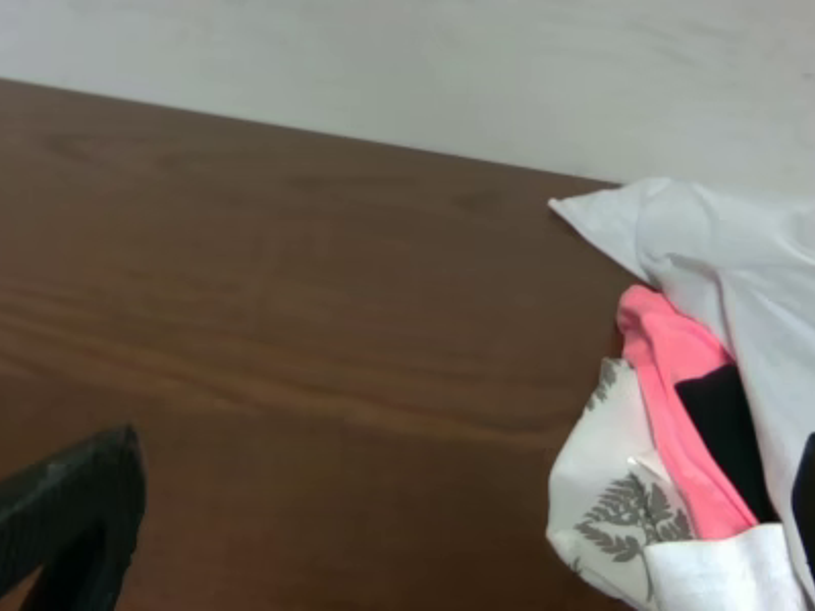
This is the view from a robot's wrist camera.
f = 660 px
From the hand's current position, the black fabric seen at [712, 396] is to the right.
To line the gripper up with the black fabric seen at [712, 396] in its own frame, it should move 120 millimetres right and 136 millimetres down.
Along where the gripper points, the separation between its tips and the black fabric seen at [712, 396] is 197 millimetres.
